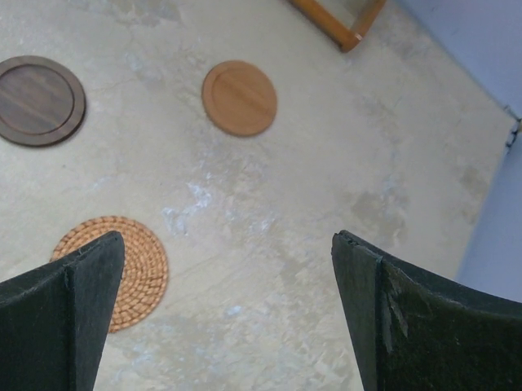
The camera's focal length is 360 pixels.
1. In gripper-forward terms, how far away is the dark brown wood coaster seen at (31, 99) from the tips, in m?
Approx. 0.200 m.
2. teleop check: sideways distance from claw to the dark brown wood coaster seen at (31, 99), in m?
It comes to 0.187 m to the left.
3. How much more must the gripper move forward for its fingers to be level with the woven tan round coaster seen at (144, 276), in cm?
7.5 cm from the fingertips.
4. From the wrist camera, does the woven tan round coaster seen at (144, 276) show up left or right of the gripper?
Going by the photo, left.
